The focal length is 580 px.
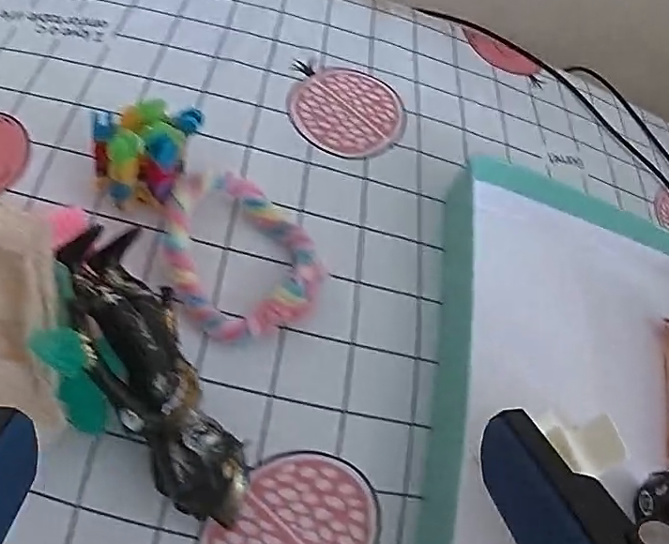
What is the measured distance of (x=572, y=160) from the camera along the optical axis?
0.346m

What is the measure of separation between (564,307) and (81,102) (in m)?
0.262

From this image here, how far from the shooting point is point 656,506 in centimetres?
21.3

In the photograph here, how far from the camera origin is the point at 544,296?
27.7cm

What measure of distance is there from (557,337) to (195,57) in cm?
23.8

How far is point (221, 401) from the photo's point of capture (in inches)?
8.21

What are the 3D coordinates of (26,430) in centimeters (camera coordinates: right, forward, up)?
(-5.7, 9.5, -3.1)

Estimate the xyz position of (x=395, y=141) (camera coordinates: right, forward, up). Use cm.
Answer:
(3.4, 30.3, 6.9)

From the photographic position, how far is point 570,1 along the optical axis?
41.4cm

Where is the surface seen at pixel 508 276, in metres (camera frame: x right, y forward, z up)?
(0.086, 0.276, -0.002)

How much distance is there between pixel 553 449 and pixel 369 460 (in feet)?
0.423

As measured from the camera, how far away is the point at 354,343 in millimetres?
237

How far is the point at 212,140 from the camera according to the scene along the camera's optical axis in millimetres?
266

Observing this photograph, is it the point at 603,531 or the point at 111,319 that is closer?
the point at 603,531

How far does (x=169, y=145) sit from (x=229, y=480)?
123 mm

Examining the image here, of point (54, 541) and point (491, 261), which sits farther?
point (491, 261)

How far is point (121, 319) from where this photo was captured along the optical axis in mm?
171

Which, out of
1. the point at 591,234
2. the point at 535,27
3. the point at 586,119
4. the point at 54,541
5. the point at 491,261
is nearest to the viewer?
the point at 54,541

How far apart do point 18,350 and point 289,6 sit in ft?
0.898

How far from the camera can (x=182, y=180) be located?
0.226m

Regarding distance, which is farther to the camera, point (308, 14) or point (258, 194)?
point (308, 14)

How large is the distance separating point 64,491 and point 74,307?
69 mm

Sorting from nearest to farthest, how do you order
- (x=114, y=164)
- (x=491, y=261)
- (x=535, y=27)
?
(x=114, y=164), (x=491, y=261), (x=535, y=27)
